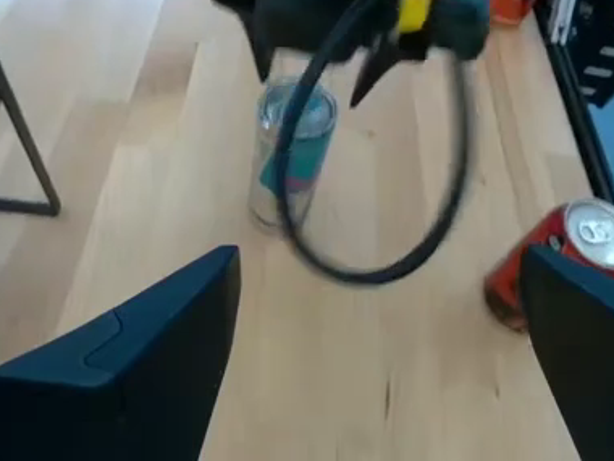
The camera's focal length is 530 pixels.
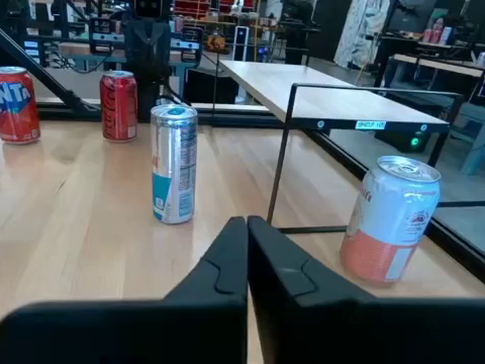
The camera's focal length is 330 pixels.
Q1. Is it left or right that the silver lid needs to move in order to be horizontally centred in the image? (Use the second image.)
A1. left

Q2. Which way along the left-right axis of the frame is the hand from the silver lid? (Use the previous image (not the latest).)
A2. left

